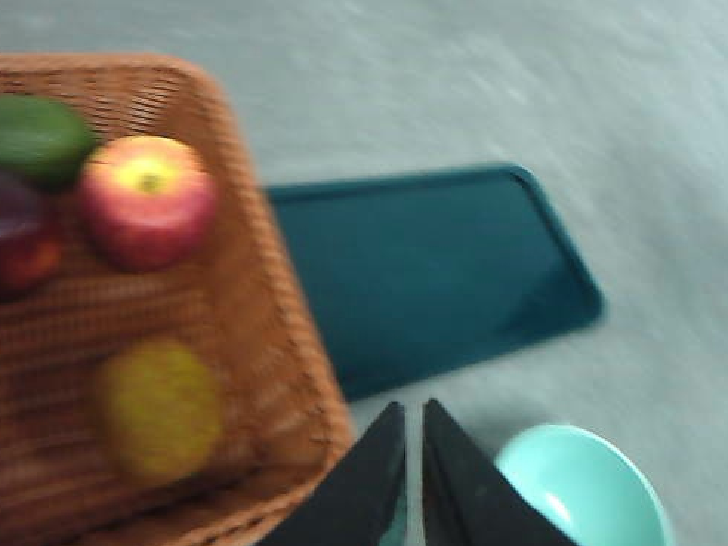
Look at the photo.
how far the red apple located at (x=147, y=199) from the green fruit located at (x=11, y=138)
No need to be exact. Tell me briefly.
~8 centimetres
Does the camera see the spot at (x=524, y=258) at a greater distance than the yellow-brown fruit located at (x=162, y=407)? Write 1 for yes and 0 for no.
1
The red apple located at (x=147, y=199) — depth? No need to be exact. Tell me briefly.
About 36 centimetres from the camera.
